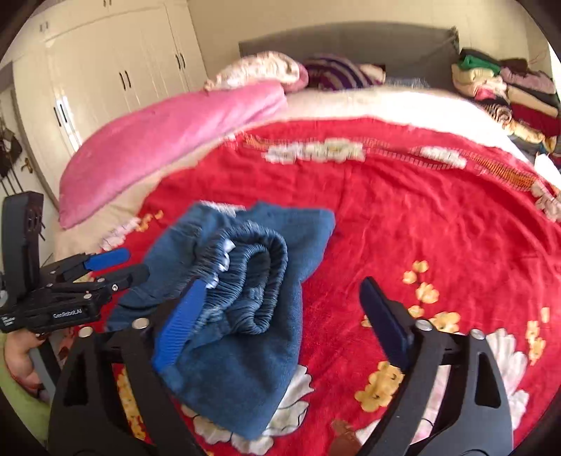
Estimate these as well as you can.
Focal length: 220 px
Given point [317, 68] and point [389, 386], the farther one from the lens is point [317, 68].
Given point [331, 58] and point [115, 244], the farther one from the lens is point [331, 58].
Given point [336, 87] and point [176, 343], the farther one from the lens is point [336, 87].
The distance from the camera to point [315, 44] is 1.427m.
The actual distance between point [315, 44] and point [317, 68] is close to 0.586m.
